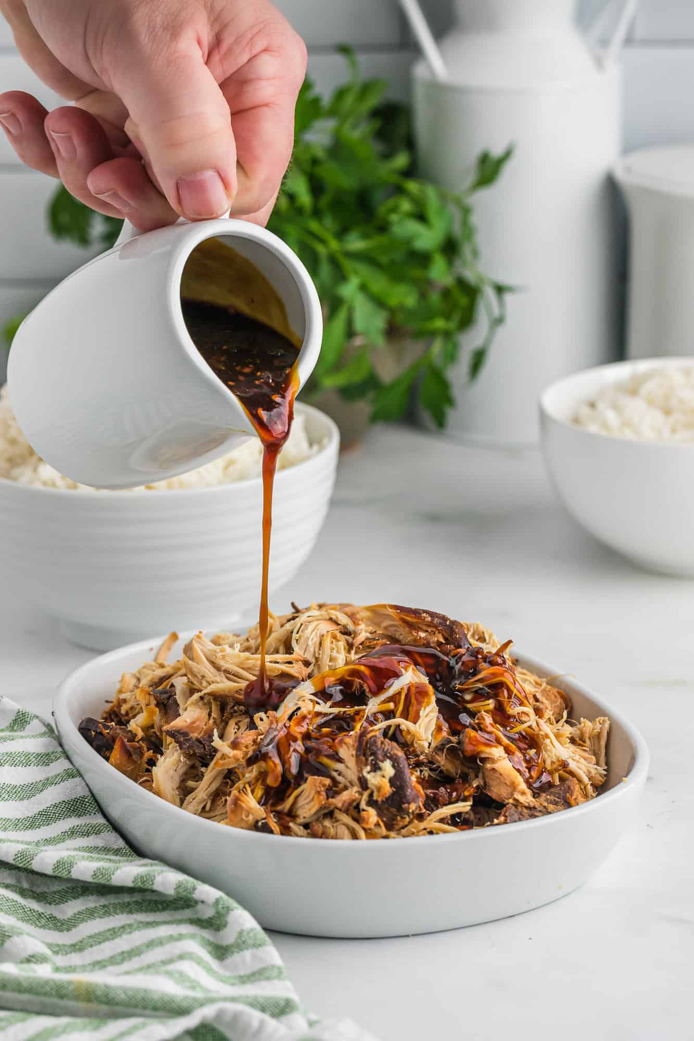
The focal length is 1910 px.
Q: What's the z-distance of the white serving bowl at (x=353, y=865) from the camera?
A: 670 millimeters.
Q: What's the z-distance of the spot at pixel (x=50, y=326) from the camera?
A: 720 millimeters.
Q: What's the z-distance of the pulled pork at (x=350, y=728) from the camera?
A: 719 millimeters.
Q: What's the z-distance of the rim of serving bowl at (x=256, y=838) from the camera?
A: 676 millimeters.
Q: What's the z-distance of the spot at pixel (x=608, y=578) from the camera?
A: 1034 millimeters.
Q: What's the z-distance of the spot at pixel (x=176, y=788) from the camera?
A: 724 millimeters.
